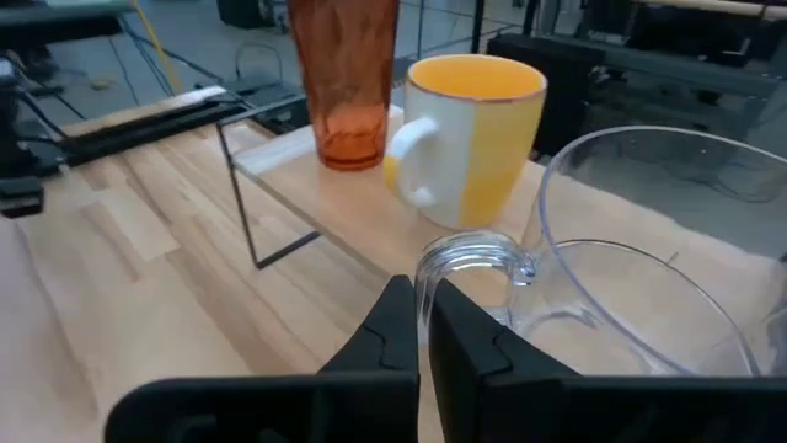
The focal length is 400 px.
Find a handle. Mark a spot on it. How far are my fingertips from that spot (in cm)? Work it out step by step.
Where the fingertips would meet: at (429, 292), depth ~ 10.9 cm
Handle: at (419, 129), depth ~ 23.0 cm
Ahead = object depth - fingertip depth = 23.0 - 10.9 = 12.1 cm
Right of the fingertips ~ 0.7 cm
Down from the fingertips ~ -7.3 cm
Distance = sqrt(ahead**2 + right**2 + down**2) = sqrt(12.1**2 + 0.7**2 + (-7.3)**2) = 14.1 cm
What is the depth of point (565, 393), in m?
0.04
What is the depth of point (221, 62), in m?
3.45
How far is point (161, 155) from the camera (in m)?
0.66
